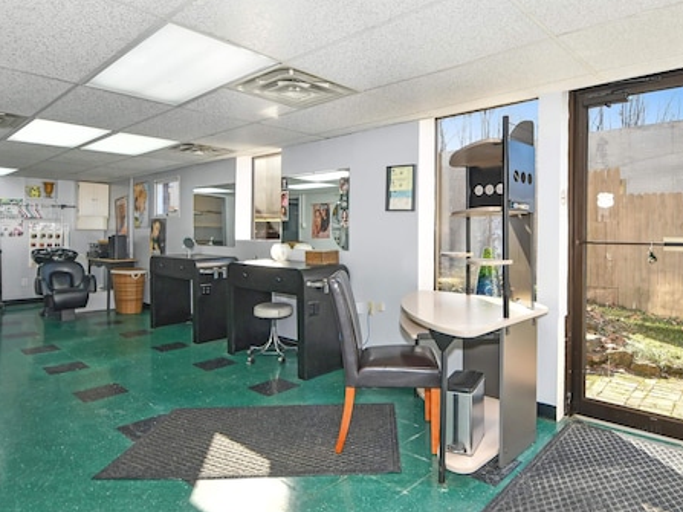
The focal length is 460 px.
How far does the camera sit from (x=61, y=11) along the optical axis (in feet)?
7.56

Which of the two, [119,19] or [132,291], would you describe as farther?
[132,291]

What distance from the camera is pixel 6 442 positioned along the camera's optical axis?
3058mm

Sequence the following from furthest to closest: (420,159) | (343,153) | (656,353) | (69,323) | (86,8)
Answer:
(69,323), (343,153), (420,159), (656,353), (86,8)

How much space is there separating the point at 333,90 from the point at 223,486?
102 inches

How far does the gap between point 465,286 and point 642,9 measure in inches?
93.6

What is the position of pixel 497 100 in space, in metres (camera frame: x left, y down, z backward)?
(-1.19, -1.18, -3.43)

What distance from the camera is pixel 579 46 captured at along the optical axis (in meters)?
2.42

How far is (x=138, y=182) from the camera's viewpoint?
8.27 m

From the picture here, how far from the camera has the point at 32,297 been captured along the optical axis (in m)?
9.08

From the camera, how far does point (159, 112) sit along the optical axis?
4.01 m

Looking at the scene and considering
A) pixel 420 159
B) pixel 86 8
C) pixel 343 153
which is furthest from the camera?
pixel 343 153

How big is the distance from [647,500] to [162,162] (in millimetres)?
6481

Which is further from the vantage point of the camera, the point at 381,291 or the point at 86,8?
the point at 381,291

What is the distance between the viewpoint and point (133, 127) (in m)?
4.57

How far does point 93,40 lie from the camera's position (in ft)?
8.60

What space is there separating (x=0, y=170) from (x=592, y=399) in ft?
28.9

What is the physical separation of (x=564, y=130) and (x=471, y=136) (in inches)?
32.7

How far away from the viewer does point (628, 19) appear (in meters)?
2.09

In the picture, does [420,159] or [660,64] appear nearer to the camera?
[660,64]

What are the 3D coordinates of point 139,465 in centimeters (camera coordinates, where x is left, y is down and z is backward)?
(112, 118, -270)

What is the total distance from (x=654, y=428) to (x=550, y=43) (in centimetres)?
250

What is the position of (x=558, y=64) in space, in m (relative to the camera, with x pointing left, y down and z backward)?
(-1.31, -1.15, -2.68)
